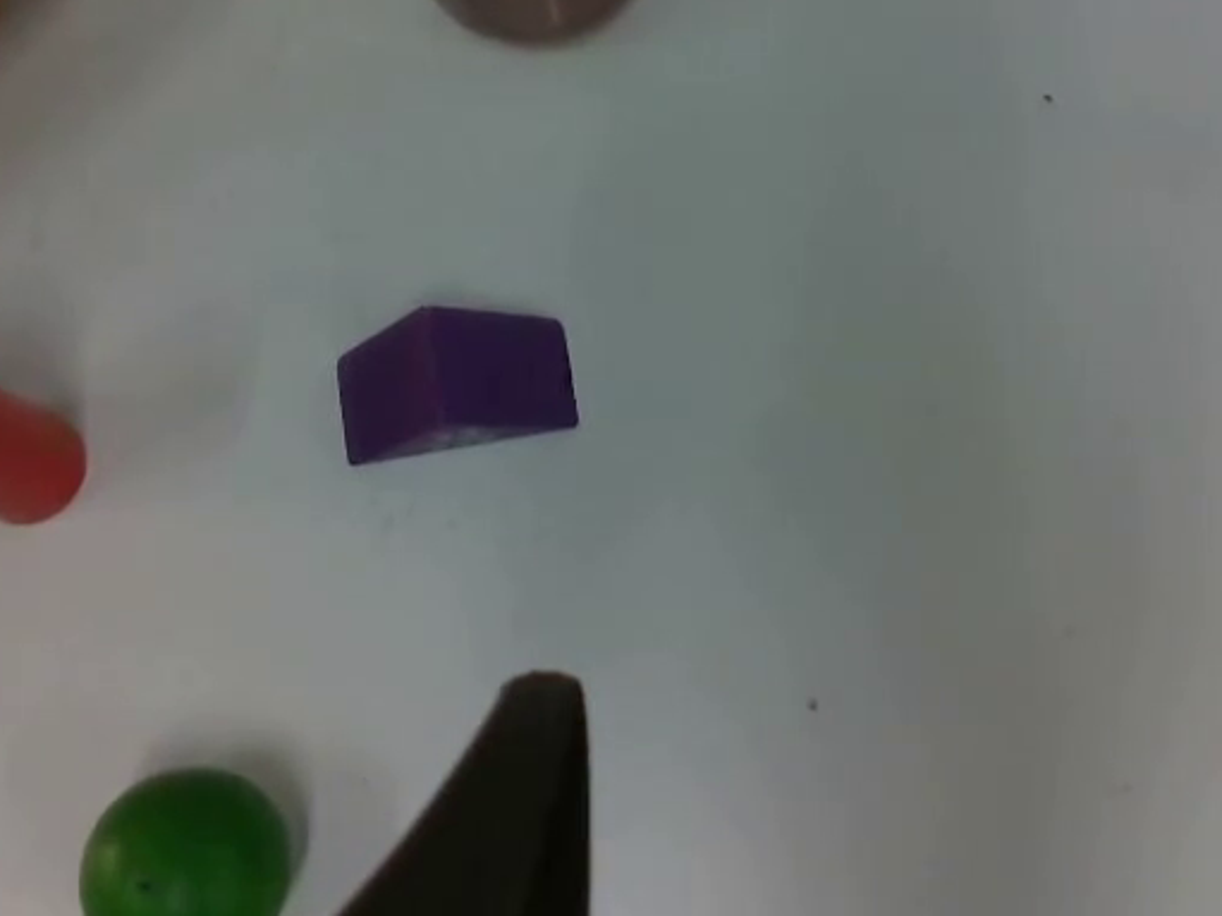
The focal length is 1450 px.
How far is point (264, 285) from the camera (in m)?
0.379
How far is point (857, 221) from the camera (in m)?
0.376
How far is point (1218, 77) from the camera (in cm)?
38.2
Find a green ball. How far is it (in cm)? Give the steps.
Position in the image: (192, 843)
Endpoints: (89, 841), (290, 841)
Size in pixels = 290 - 89 = 201 px
Physical size ~ 4.1 cm
Distance from the camera = focal length * physical size / size in pixels = 1450 * 4.1 / 201 = 29.6 cm
